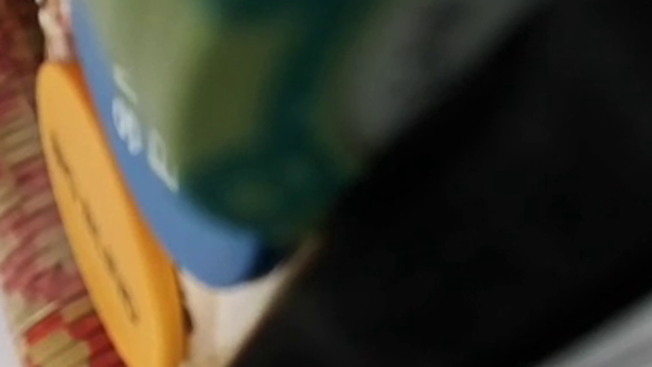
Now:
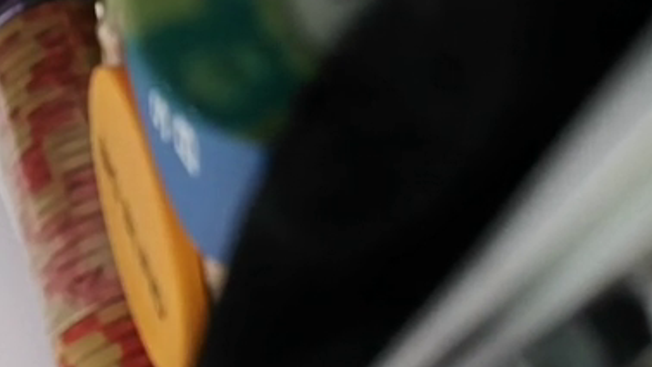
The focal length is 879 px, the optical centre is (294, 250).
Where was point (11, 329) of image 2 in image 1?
out of view
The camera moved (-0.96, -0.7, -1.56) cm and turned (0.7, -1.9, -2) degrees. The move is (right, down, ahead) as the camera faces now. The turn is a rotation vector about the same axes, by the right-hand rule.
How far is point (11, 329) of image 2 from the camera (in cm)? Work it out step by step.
Same point in image 1: out of view, so can't triangulate
Depth ≈ 75.6 cm
